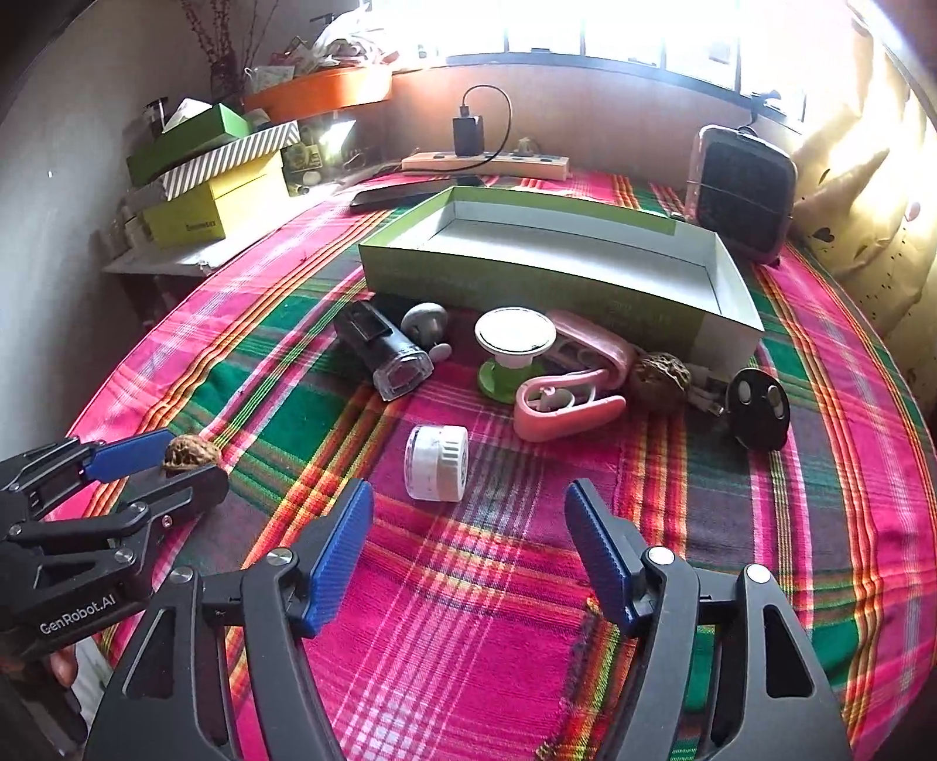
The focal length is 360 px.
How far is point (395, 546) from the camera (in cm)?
11.9
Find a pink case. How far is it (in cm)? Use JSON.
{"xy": [571, 384], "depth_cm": 14.8}
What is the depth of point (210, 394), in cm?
17.9
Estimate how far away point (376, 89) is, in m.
0.460
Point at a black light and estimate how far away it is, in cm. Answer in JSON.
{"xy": [384, 349], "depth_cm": 16.1}
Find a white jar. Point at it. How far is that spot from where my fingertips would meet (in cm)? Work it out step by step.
Where the fingertips would meet: pixel (468, 492), depth ≈ 12.9 cm
White jar: pixel (438, 463), depth ≈ 11.4 cm
Ahead = object depth - fingertip depth = 11.4 - 12.9 = -1.5 cm
Right of the fingertips ≈ -1.0 cm
Down from the fingertips ≈ -1.4 cm
Straight-line distance = √(ahead² + right² + down²) = √((-1.5)² + (-1.0)² + (-1.4)²) = 2.3 cm
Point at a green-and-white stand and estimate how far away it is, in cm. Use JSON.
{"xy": [511, 346], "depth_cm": 14.1}
